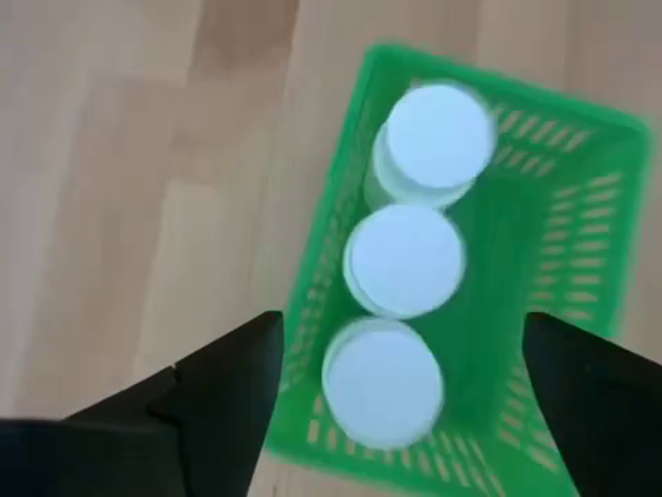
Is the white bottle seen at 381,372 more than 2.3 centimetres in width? yes
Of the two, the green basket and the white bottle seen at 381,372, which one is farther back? the green basket
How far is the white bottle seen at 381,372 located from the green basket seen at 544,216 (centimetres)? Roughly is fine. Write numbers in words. thirteen centimetres
